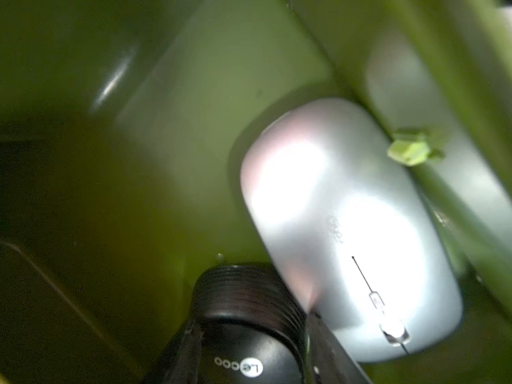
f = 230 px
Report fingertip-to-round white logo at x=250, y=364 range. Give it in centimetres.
1.2cm
